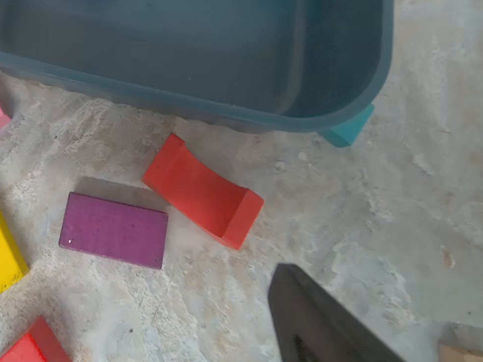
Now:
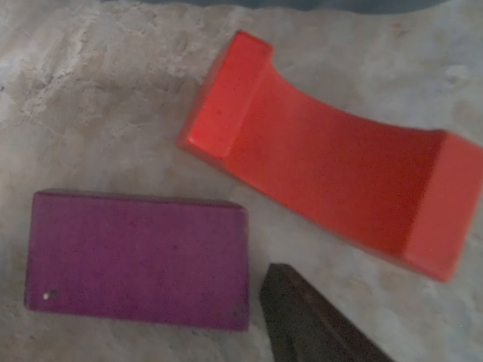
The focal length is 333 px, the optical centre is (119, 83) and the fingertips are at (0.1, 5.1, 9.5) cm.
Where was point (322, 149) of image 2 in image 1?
[205, 191]
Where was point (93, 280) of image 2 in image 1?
[93, 236]
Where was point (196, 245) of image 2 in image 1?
[143, 227]
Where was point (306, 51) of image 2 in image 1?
[210, 143]
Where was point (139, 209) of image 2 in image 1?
[118, 207]
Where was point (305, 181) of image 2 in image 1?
[195, 204]
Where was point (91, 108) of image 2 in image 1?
[100, 154]
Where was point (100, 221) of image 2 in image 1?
[99, 210]
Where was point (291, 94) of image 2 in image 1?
[196, 164]
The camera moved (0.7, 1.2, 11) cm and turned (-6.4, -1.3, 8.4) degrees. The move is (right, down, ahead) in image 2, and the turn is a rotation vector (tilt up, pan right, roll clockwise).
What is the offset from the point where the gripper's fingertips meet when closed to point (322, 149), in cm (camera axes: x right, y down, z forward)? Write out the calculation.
Match in image 1: (205, 191)
Lens distortion: small
Corrected for the turn = (205, 191) rotated by (6.4, 1.3, -8.4) degrees = (223, 138)
Shift in x = 223 - 322 = -99 px
Pixels from centre = 223 - 119 = 104 px
Depth = (focal length · move right - pixels from centre · move ahead) / shift = (333 · 0.7 - 104 · 11) / (-99) = (233.1 - 1144) / (-99) = -910.9 / (-99) = 9.2 cm
Right of the camera = (x - centre x) · depth / focal length = (322 - 119) · 9.2 / 333 = 5.6 cm
Down from the camera = (y - centre y) · depth / focal length = (149 - 83) · 9.2 / 333 = 1.8 cm
Offset = (right, down, depth) - fingertips = (5.6, 1.8, 9.2) - (0.1, 5.1, 9.5) = (5.5, -3.3, -0.3) cm
Would closing now pinch that exact spot? no
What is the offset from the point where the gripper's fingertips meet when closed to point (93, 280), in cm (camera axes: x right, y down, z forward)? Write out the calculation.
Match in image 1: (93, 236)
Lens distortion: small, but non-square pixels can throw off triangulation
Depth by eye ≈ 9.1 cm
Right of the camera ≈ -0.7 cm
Down from the camera ≈ 5.0 cm
Offset = (right, down, depth) - fingertips = (-0.7, 5.0, 9.1) - (0.1, 5.1, 9.5) = (-0.8, -0.1, -0.4) cm
Would closing now pinch that exact spot? yes
